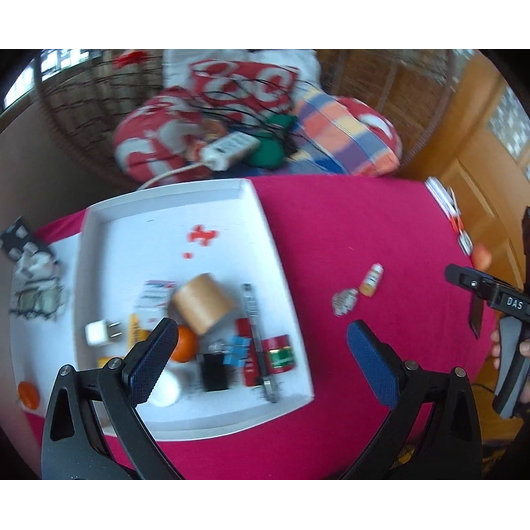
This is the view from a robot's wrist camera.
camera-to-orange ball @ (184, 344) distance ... 184 millimeters
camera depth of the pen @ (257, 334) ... 226 millimeters
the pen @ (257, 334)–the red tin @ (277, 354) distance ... 37 millimeters
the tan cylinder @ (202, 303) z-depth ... 189 millimeters
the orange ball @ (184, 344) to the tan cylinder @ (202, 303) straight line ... 48 millimeters
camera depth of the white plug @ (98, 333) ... 166 millimeters
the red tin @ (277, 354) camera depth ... 201 millimeters
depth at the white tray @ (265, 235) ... 249 millimeters
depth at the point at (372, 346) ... 77 millimeters
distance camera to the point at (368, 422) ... 198 millimeters
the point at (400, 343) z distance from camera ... 256 millimeters
